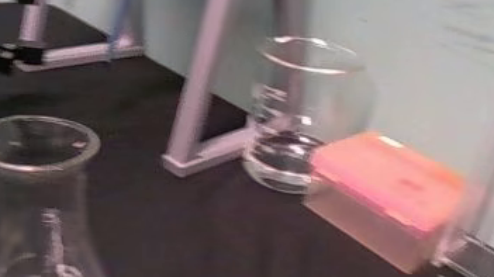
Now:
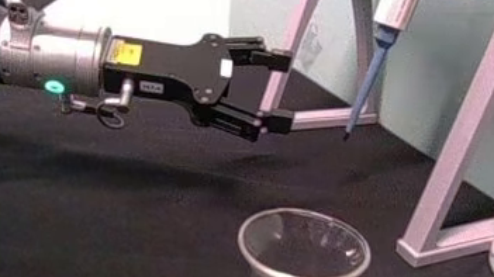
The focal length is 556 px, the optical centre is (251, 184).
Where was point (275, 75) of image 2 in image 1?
[28, 9]
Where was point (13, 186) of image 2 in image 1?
out of view
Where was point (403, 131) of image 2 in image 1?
[168, 61]
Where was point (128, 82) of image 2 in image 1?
out of view
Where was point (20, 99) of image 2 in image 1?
out of view
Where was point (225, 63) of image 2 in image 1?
out of view
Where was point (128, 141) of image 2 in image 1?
out of view
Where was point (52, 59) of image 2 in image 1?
out of view
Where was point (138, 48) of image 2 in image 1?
out of view
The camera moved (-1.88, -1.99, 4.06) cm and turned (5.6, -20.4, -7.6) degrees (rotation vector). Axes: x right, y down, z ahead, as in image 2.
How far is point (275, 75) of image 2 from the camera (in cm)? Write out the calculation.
Same point in image 1: (28, 9)
Lens distortion: small
Without the rotation = (28, 9) rotated by (-5.6, 20.4, 7.6) degrees = (258, 64)
Parallax in x = 258 - 275 = -17 px
Pixels from centre = 258 - 251 = 7 px
Depth = (focal length * move right - pixels from centre * move ahead) / parallax = (556 * (-1.88) - 7 * 4.06) / (-17) = (-1045.28 - 28.42) / (-17) = -1073.7 / (-17) = 63.2 cm
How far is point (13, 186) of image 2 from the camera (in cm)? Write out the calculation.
Same point in image 1: out of view, so can't triangulate
Estimated depth ~ 49.7 cm
